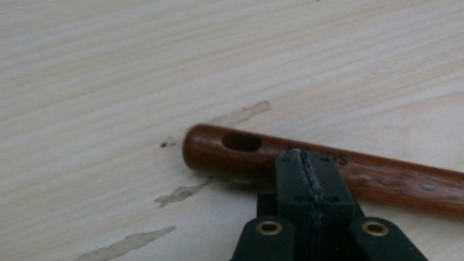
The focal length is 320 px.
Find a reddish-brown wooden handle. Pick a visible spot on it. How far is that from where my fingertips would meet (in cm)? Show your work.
Where the fingertips would meet: pixel (301, 178), depth: about 11.4 cm
Reddish-brown wooden handle: pixel (372, 180), depth: about 9.4 cm
Forward = object depth - fingertip depth = 9.4 - 11.4 = -2.0 cm
Right of the fingertips: about 1.9 cm
Down from the fingertips: about -0.1 cm
Total distance = sqrt(forward^2 + right^2 + down^2) = sqrt((-2.0)^2 + 1.9^2 + (-0.1)^2) = 2.8 cm
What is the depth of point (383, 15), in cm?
17.7
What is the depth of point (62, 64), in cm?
15.6
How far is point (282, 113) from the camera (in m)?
0.14
